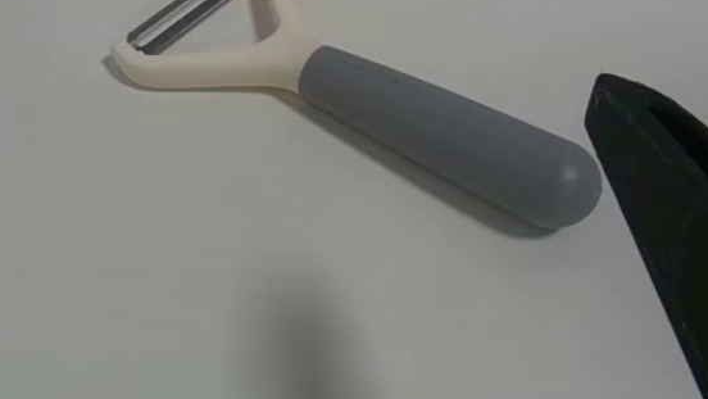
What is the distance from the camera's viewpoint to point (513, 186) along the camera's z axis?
25.4cm

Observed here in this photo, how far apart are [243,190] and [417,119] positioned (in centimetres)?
6.0

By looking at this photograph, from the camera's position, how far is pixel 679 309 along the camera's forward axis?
121 mm

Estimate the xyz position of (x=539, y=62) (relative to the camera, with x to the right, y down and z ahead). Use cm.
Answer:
(6.7, -5.1, 31.7)

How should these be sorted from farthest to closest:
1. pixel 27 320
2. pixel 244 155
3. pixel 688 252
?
pixel 244 155
pixel 27 320
pixel 688 252

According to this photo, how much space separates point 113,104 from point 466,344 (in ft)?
0.476

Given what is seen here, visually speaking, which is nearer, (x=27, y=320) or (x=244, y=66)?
(x=27, y=320)

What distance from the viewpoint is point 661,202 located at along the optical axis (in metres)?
0.122

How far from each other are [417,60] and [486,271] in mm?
91

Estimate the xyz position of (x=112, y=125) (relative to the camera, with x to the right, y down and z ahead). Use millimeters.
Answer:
(-86, -26, 283)

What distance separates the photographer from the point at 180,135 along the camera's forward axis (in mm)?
283

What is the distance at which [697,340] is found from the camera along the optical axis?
0.117 metres

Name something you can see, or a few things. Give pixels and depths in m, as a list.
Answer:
- peeler (349, 81): 0.278 m

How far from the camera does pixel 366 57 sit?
30.9 cm

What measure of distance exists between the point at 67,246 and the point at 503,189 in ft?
0.440

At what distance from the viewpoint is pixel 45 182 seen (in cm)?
26.5

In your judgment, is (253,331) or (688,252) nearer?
(688,252)

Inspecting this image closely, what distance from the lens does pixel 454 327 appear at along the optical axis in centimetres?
24.8
